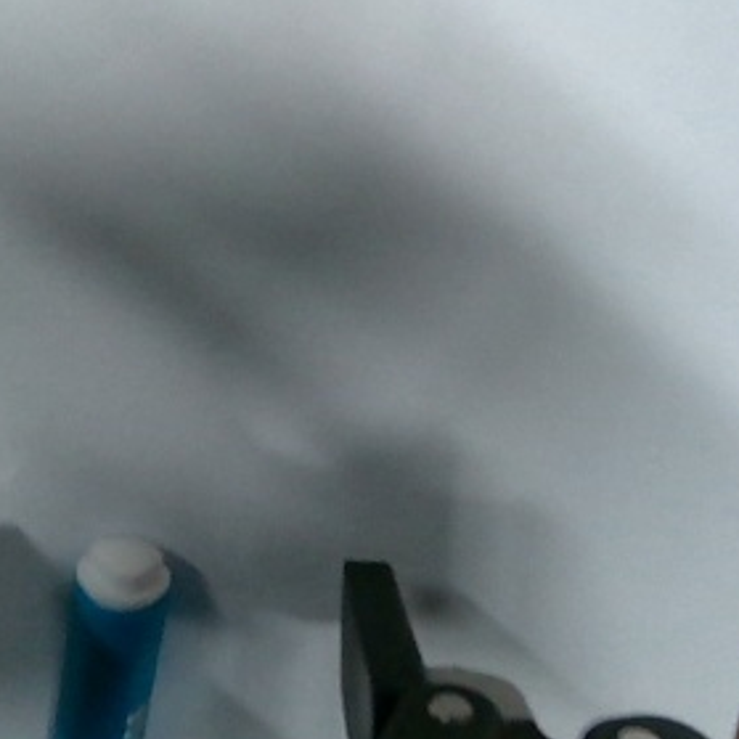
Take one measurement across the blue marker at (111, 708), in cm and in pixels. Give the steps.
Real size: about 1.5 cm
Edge pixels: (56, 702), (146, 713)
Size in pixels = sqrt((146 - 56)^2 + (713 - 702)^2) = 91 px
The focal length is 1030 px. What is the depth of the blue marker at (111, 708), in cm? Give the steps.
Depth = focal length * real size / size in pixels = 1030 * 1.5 / 91 = 17.0 cm
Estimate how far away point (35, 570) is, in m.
0.172
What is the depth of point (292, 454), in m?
0.167
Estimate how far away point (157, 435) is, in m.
0.167
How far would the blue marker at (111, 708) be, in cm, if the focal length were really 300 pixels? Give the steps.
Depth = focal length * real size / size in pixels = 300 * 1.5 / 91 = 4.9 cm
